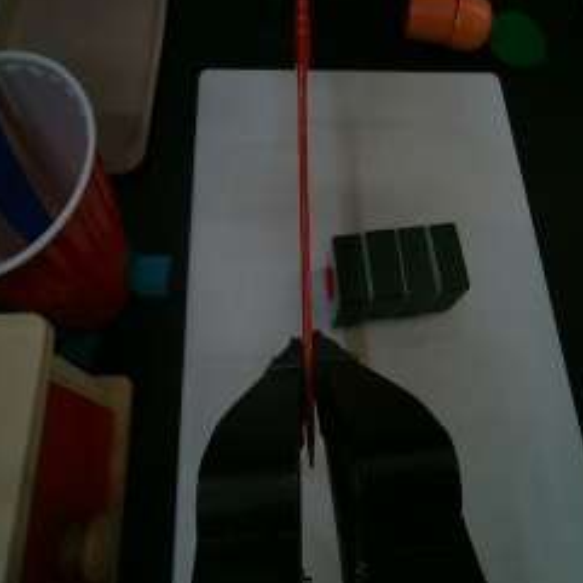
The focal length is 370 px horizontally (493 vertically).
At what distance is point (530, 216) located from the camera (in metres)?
0.281

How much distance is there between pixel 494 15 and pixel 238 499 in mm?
394

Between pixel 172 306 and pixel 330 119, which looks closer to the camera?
pixel 172 306

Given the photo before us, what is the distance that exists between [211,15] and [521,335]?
1.042 feet

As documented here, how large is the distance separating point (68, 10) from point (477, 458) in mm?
424

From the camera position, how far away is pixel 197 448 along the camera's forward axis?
234mm

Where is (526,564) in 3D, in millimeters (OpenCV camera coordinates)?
(141, 123, 217)

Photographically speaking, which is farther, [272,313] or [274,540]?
[272,313]

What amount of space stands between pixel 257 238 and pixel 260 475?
0.210m

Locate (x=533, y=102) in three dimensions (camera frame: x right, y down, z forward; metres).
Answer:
(0.204, -0.120, 0.309)

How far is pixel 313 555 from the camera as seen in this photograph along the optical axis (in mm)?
219

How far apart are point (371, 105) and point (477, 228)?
0.369 feet

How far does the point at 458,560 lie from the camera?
0.066 metres

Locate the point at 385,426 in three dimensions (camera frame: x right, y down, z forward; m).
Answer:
(0.020, 0.022, 0.080)

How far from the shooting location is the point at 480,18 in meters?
0.303

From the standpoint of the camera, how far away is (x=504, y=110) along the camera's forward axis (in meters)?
0.306

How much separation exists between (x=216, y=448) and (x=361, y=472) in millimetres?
29

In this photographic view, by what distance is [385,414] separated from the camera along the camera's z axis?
83 millimetres

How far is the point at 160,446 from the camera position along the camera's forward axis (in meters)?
0.234

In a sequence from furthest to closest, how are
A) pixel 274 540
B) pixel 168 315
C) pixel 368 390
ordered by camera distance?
pixel 168 315, pixel 368 390, pixel 274 540

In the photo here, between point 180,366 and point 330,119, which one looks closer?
point 180,366

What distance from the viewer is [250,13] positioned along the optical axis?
1.087ft

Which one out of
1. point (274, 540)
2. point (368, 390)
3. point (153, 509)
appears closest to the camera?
point (274, 540)
